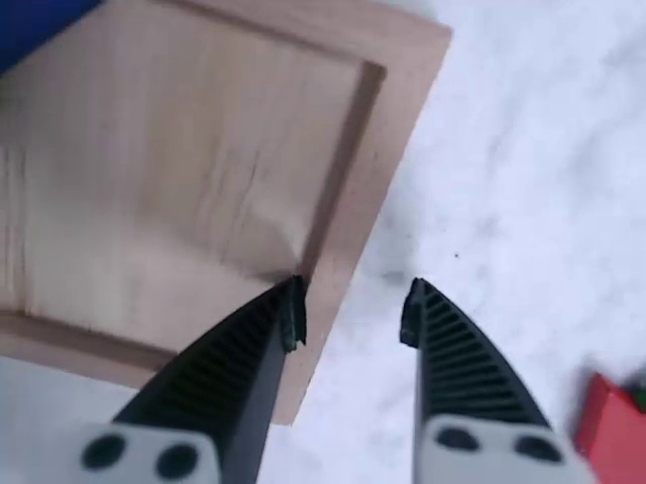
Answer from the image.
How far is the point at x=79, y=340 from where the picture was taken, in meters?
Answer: Around 0.143 m
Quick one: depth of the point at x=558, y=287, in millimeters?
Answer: Around 129 mm
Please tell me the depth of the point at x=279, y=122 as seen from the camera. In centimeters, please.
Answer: Around 11.3 cm
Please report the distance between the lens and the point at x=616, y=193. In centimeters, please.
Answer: Around 11.6 cm
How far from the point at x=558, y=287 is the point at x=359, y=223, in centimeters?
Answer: Around 6.0 cm
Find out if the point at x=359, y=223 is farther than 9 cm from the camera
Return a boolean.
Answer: True
